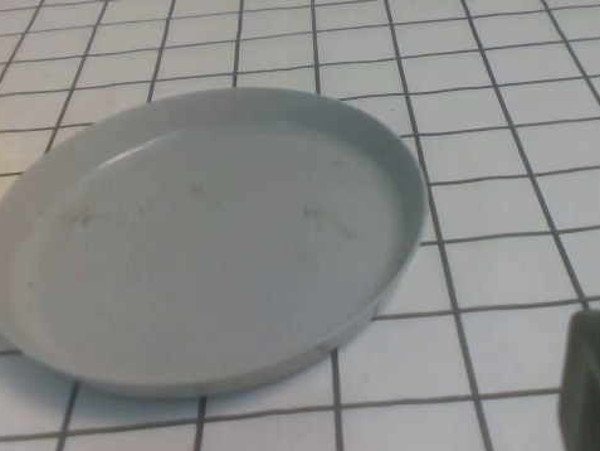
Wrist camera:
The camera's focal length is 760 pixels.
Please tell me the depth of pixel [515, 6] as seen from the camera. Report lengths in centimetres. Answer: Approx. 46.9 cm
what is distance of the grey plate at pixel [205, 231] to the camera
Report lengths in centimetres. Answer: Approx. 34.1 cm
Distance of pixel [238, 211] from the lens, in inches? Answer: Approx. 13.7 in
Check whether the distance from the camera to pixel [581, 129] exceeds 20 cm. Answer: Yes
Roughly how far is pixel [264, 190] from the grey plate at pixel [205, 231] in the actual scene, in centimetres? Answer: Approx. 3.6 cm
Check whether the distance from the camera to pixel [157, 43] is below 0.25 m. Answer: No
